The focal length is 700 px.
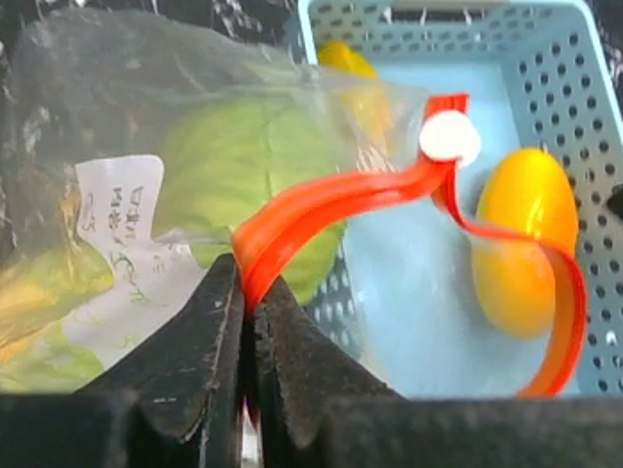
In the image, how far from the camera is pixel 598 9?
586 millimetres

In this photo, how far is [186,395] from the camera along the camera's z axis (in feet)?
0.256

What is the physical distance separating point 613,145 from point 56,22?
35.3cm

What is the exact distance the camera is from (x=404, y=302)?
45.1 cm

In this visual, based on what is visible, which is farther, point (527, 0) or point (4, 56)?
point (527, 0)

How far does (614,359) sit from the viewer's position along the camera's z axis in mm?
484

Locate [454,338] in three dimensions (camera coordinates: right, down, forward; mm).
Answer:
(90, 66, 461)

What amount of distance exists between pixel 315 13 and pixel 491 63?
0.178 meters

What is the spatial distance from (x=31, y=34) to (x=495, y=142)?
32.0cm

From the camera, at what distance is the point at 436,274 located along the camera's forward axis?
465 millimetres

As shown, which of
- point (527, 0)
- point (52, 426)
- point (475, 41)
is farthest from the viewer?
point (475, 41)

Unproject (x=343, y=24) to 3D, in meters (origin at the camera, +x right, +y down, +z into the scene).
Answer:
(0.019, -0.125, 0.411)

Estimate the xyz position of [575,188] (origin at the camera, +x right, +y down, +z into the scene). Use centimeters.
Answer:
(17.7, -3.1, 48.4)

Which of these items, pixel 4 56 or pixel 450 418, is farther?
pixel 4 56

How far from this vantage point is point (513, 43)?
0.488 metres

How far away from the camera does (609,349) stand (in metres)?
0.485

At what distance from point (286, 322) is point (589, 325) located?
0.439m

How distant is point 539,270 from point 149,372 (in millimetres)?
389

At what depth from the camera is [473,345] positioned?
46.6cm

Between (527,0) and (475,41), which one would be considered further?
(475,41)

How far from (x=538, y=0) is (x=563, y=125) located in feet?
0.293

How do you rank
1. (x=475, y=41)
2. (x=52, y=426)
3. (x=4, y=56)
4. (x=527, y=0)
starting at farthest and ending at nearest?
(x=475, y=41), (x=527, y=0), (x=4, y=56), (x=52, y=426)

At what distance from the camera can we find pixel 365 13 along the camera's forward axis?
0.405 meters
